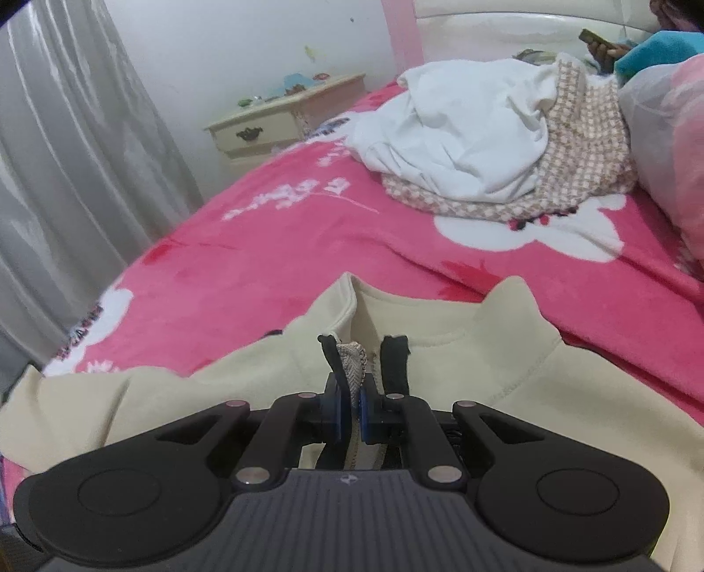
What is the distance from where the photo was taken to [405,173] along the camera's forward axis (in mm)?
347

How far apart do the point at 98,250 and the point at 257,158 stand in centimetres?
72.8

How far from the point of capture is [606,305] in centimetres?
18.6

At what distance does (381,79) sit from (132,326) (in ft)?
3.910

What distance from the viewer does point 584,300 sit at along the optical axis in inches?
7.73

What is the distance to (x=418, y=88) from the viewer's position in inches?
15.02

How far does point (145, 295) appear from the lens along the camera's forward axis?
0.370m

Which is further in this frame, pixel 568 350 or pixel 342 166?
pixel 342 166

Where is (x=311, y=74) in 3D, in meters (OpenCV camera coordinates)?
(-0.162, -0.985, 1.167)

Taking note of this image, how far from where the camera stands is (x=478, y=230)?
29.5cm

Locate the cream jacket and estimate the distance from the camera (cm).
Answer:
(505, 365), 16.4 cm

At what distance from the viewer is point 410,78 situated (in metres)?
0.391

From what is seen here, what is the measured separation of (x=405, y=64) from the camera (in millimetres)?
879

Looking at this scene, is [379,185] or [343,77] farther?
[343,77]

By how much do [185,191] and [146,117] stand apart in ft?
1.273

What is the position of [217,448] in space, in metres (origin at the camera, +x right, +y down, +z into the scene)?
(-0.031, 0.035, 0.068)

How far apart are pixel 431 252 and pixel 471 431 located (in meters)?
0.223

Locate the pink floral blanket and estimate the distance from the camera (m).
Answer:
(273, 255), 0.349 m

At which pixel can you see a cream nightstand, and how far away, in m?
(281, 123), 0.953 m

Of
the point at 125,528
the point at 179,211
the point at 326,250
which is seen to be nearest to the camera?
the point at 125,528
